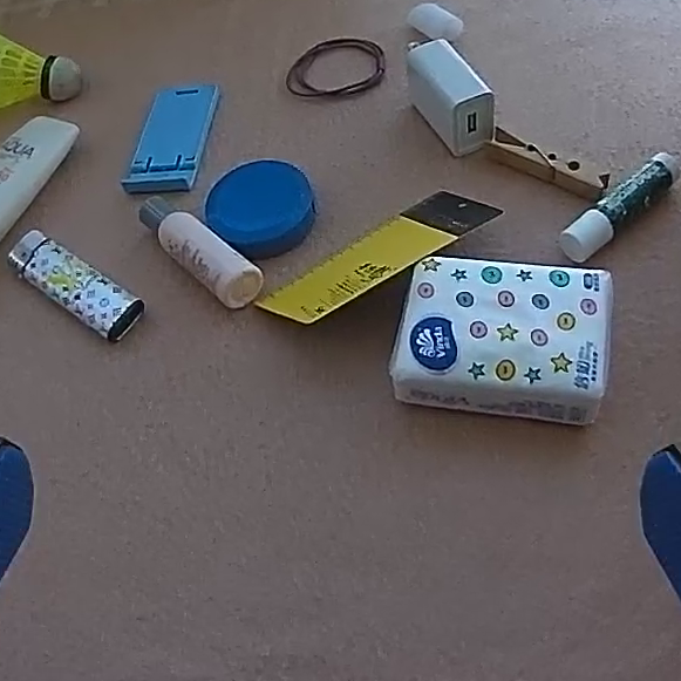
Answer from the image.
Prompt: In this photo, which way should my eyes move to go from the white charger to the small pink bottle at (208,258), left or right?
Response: left

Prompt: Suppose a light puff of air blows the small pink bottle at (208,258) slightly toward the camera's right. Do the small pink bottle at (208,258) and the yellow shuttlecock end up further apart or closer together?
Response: further apart

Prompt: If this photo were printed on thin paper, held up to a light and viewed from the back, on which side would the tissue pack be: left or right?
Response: left

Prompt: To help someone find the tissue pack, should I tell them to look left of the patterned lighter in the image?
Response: no

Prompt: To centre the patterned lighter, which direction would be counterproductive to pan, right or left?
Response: right

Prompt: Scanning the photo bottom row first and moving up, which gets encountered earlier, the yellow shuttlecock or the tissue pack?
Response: the tissue pack

